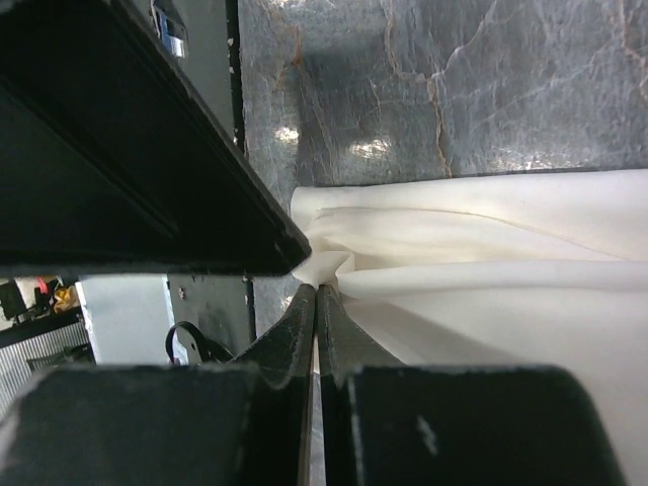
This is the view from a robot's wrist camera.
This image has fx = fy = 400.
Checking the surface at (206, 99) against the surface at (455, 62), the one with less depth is the surface at (455, 62).
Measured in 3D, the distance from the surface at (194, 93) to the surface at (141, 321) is thirty-nine centimetres.
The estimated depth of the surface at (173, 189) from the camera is eight centimetres.
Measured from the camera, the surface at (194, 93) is eight centimetres away.
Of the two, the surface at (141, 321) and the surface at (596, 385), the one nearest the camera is the surface at (596, 385).
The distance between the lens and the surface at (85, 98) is seven centimetres.
